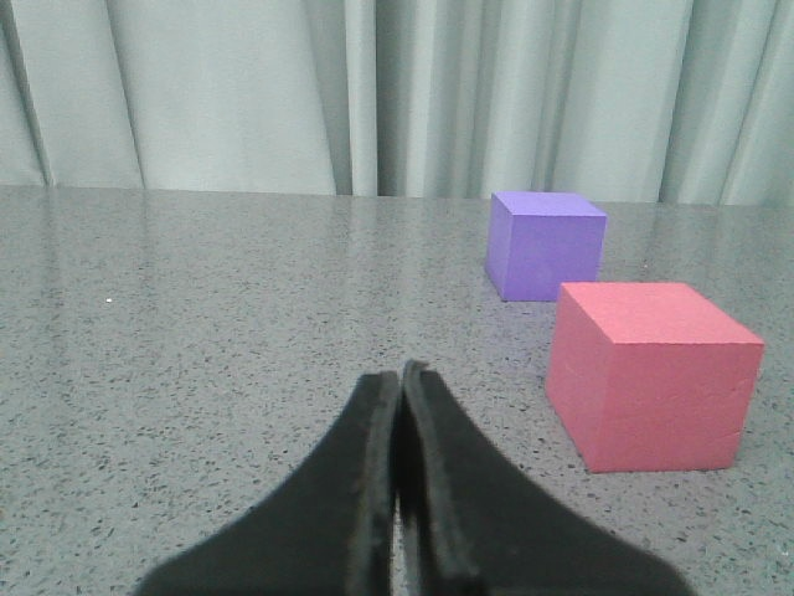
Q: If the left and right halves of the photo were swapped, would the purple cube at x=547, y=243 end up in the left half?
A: yes
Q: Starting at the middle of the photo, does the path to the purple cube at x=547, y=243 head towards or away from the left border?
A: away from
